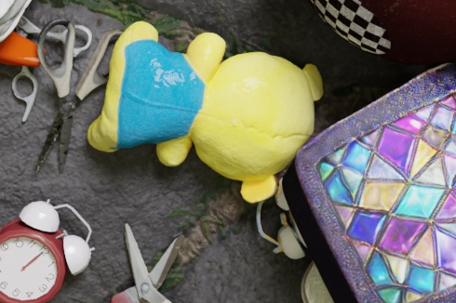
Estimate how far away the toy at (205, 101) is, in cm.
82.0
